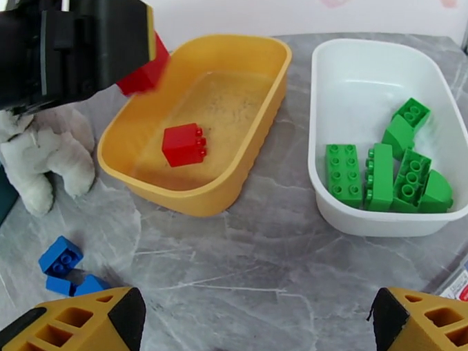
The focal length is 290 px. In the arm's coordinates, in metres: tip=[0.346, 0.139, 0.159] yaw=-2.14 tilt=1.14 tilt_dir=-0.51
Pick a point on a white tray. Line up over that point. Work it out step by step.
White tray: at (386, 228)
Where the gripper would land: (282, 334)
Offset right in the image ≈ 0.088 m
Offset up in the image ≈ 0.072 m
Image right, in the arm's axes = (cos(yaw), sin(yaw)) = (cos(-2.14), sin(-2.14)) = (-0.539, -0.842)
Image up, in the arm's axes = (-sin(yaw), cos(yaw)) = (0.842, -0.539)
Move = offset right * image right + offset up * image up = 0.088 * (-0.539, -0.842) + 0.072 * (0.842, -0.539) = (0.013, -0.113) m
Target = tip + move = (0.346, 0.139) + (0.013, -0.113) = (0.359, 0.026) m
Distance to move = sqrt(0.013^2 + (-0.113)^2) = 0.114 m
Lined up already (within 0.02 m)? 0.114 >= 0.02, so no
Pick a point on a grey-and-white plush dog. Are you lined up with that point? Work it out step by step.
Grey-and-white plush dog: at (41, 158)
Where the gripper would land: (282, 334)
Offset right in the image ≈ -0.258 m
Offset up in the image ≈ 0.149 m
Image right, in the arm's axes = (cos(yaw), sin(yaw)) = (cos(-2.14), sin(-2.14)) = (-0.539, -0.842)
Image up, in the arm's axes = (-sin(yaw), cos(yaw)) = (0.842, -0.539)
Move = offset right * image right + offset up * image up = -0.258 * (-0.539, -0.842) + 0.149 * (0.842, -0.539) = (0.265, 0.137) m
Target = tip + move = (0.346, 0.139) + (0.265, 0.137) = (0.611, 0.276) m
Distance to move = sqrt(0.265^2 + 0.137^2) = 0.298 m
Lined up (within 0.02 m)? 0.298 >= 0.02, so no
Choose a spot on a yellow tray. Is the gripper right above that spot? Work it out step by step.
Yellow tray: at (266, 54)
Where the gripper would land: (282, 334)
Offset right in the image ≈ -0.002 m
Offset up in the image ≈ 0.320 m
Image right, in the arm's axes = (cos(yaw), sin(yaw)) = (cos(-2.14), sin(-2.14)) = (-0.539, -0.842)
Image up, in the arm's axes = (-sin(yaw), cos(yaw)) = (0.842, -0.539)
Move = offset right * image right + offset up * image up = -0.002 * (-0.539, -0.842) + 0.320 * (0.842, -0.539) = (0.271, -0.171) m
Target = tip + move = (0.346, 0.139) + (0.271, -0.171) = (0.617, -0.032) m
Distance to move = sqrt(0.271^2 + (-0.171)^2) = 0.320 m
Lined up (within 0.02 m)? 0.320 >= 0.02, so no
